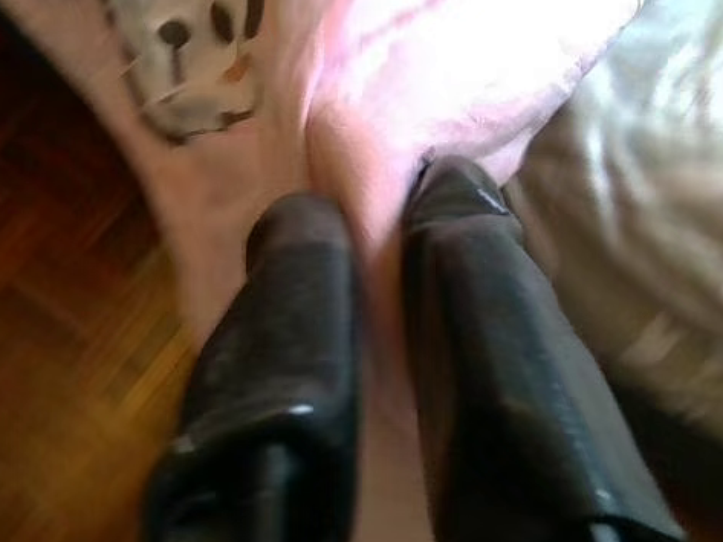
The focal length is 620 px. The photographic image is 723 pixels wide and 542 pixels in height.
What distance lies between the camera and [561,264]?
1.316ft

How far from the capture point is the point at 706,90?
35.7cm

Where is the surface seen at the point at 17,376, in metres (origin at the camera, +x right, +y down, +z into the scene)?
(-0.452, 0.138, 0.798)

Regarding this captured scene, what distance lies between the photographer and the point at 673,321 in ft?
1.305

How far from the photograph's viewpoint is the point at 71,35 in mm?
443

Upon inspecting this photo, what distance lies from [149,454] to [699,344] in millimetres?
604

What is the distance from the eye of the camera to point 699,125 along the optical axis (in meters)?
0.353

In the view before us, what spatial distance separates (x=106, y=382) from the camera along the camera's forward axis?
2.550ft

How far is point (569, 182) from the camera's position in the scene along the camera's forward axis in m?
0.363

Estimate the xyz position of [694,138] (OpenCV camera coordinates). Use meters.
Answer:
(0.193, -0.077, 0.352)

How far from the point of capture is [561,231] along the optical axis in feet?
1.253

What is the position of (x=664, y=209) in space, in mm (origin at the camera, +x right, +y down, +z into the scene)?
(178, -36, 357)

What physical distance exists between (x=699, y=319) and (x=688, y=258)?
50 millimetres

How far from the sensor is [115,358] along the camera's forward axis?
31.13 inches
